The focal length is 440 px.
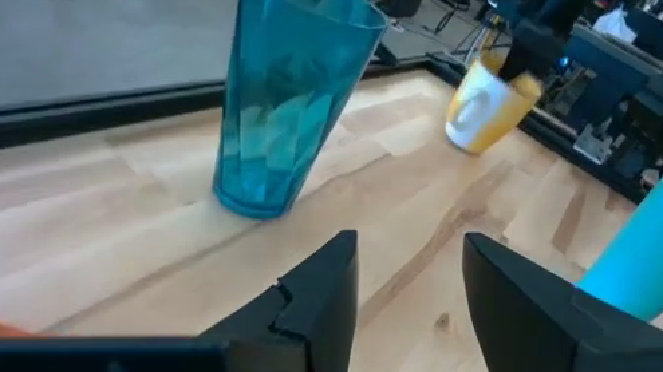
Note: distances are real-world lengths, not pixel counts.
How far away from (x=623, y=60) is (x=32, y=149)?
1001 millimetres

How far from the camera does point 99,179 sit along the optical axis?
32.5 cm

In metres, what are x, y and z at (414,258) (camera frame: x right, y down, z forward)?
(0.071, 0.062, 0.364)

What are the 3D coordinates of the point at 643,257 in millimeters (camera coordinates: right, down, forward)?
(252, 58, 327)

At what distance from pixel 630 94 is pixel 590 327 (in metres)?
1.017

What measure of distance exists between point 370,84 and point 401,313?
1.283ft

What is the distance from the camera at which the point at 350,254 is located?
9.1cm

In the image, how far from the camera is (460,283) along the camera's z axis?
1.171 ft

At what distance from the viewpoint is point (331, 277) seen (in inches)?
3.07

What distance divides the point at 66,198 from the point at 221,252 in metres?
0.107

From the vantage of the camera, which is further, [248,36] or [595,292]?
[595,292]

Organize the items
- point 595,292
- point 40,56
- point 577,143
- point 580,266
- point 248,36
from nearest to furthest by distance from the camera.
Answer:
point 248,36
point 595,292
point 580,266
point 577,143
point 40,56

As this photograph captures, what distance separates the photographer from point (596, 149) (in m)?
0.670

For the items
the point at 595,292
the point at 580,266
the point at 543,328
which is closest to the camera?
the point at 543,328

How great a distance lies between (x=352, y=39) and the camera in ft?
0.799

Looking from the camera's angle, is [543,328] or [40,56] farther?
[40,56]

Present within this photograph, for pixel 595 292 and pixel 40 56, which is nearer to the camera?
pixel 595 292

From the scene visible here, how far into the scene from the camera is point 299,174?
329 mm

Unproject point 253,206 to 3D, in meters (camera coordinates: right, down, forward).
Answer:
(-0.058, 0.015, 0.335)

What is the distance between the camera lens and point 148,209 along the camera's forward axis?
0.318m

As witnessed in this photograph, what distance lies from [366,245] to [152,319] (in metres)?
0.166

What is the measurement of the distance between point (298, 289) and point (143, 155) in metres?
0.321

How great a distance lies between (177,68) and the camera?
2.415 meters
